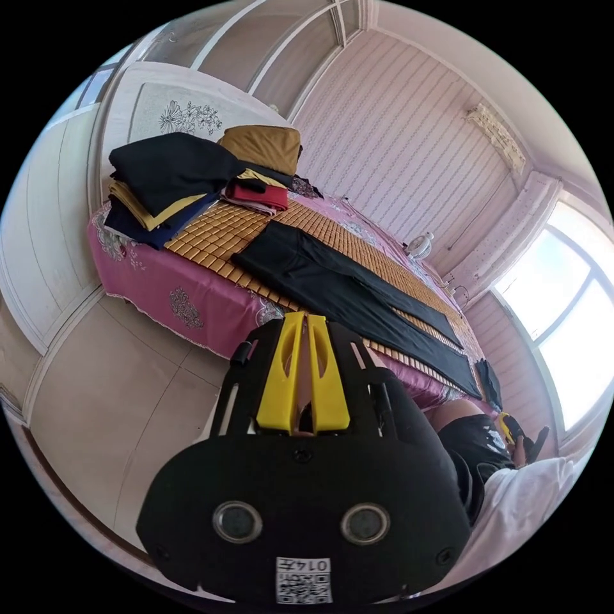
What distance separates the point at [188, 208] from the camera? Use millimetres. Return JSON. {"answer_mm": 400}
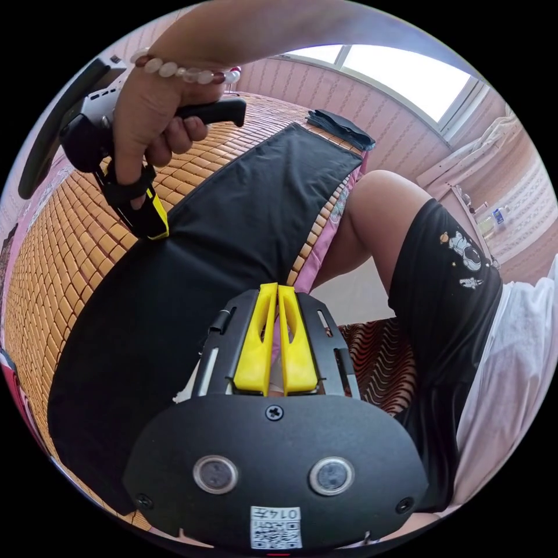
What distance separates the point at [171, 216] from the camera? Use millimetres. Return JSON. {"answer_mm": 212}
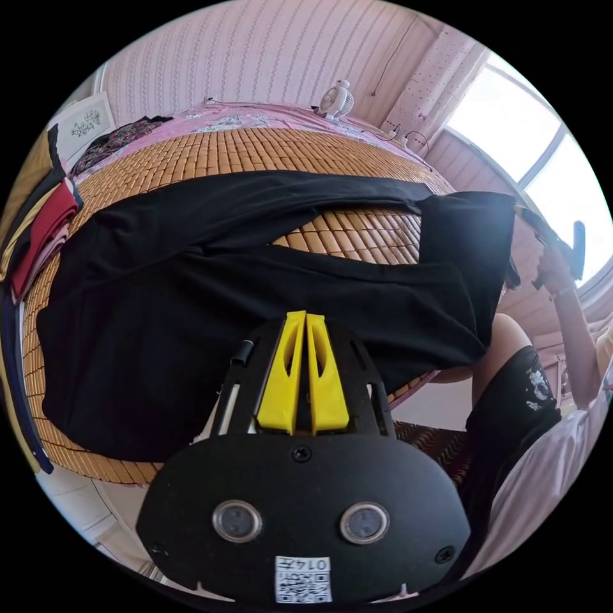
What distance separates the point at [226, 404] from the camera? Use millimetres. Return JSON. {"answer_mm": 64}
